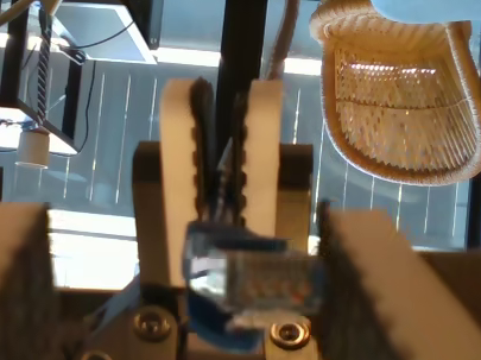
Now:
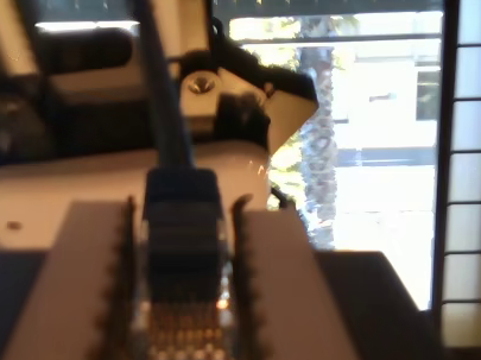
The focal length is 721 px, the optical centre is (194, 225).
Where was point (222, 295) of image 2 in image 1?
moved
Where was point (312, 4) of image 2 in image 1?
hidden
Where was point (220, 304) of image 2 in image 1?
moved
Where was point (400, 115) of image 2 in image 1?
hidden
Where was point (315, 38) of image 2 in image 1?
hidden
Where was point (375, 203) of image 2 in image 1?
out of view
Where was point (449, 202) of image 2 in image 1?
out of view
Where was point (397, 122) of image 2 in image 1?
hidden
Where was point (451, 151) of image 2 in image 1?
out of view
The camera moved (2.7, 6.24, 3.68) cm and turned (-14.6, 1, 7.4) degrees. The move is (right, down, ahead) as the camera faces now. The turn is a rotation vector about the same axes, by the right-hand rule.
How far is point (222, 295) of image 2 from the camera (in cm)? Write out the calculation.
Same point in image 1: it moved, so can't triangulate
Depth by eye ≈ 10.1 cm
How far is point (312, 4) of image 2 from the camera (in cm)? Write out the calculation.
Same point in image 1: hidden, so can't triangulate
Depth by eye ≈ 259.0 cm
